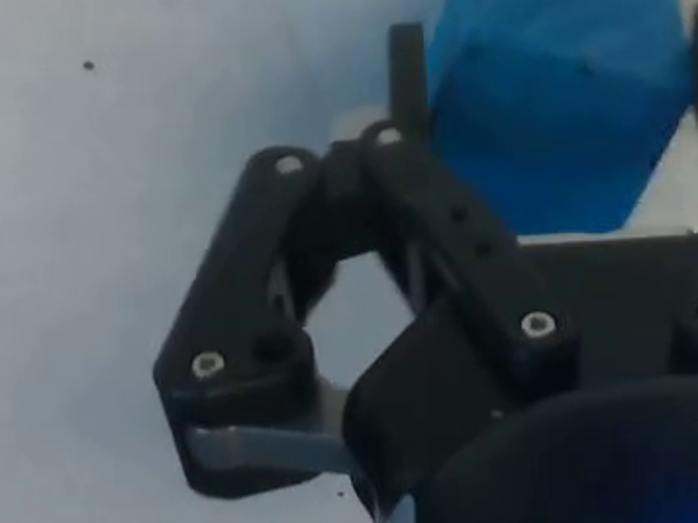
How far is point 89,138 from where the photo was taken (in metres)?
0.326

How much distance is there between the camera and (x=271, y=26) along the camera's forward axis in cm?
29.6

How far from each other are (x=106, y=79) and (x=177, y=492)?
0.578 ft

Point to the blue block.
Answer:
(557,95)

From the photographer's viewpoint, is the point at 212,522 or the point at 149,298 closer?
the point at 149,298

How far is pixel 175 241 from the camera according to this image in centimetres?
34.9

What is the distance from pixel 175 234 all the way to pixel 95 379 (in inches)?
2.89

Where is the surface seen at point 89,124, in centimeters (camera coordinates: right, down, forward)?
(-7.0, -3.7, 32.3)

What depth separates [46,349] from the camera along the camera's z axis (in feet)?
1.272

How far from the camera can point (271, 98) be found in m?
0.311

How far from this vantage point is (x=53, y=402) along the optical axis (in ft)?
1.330

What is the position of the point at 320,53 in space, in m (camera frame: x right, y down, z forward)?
(-0.007, -0.052, 0.299)

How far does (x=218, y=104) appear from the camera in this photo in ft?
1.029

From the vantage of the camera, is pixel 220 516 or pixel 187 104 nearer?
pixel 187 104

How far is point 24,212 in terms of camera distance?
348mm

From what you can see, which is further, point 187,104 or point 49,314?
point 49,314

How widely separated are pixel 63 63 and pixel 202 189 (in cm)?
5.1
